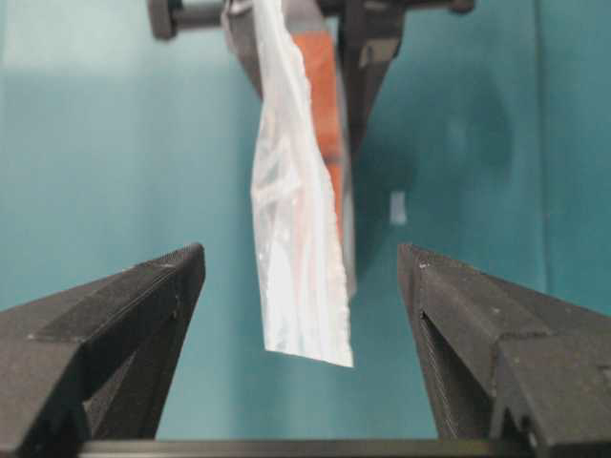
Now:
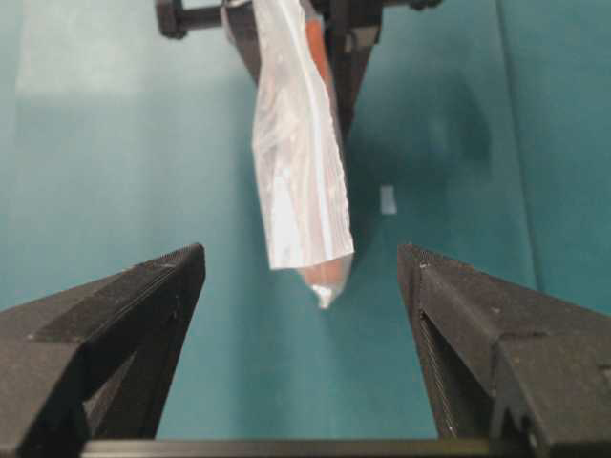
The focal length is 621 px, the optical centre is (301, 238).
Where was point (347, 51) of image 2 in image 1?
[362, 66]
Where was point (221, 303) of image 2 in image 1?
[219, 309]
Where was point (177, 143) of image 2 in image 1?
[175, 133]
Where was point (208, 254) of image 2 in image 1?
[207, 254]
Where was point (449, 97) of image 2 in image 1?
[471, 94]
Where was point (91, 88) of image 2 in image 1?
[83, 65]
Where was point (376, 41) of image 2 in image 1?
[395, 55]
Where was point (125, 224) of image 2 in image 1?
[120, 220]
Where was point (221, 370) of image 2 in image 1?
[217, 378]
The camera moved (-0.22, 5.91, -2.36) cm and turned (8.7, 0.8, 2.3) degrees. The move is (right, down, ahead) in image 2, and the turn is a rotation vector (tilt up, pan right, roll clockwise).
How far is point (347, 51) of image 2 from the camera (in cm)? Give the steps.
Match in image 1: (362, 66)
Lens distortion: small
With the camera's turn undone = (362, 66) rotated by (-8.7, -0.8, -2.3) degrees = (347, 162)
Shift in y = 162 - 51 = 111 px
Pixels from centre = 162 - 238 = -76 px
Depth = (focal length · move down - pixels from centre · move ahead) / shift = (621 · 5.91 - (-76) · (-2.36)) / 111 = (3670.11 - 179.36) / 111 = 3490.75 / 111 = 31.4 cm
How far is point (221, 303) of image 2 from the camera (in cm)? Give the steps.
Match in image 1: (219, 309)
Lens distortion: small
With the camera's turn undone = (219, 309) rotated by (-8.7, -0.8, -2.3) degrees = (212, 411)
Shift in y = 411 - 303 = 108 px
Pixels from centre = 411 - 238 = 173 px
Depth = (focal length · move down - pixels from centre · move ahead) / shift = (621 · 5.91 - 173 · (-2.36)) / 108 = (3670.11 - (-408.28)) / 108 = 4078.39 / 108 = 37.8 cm
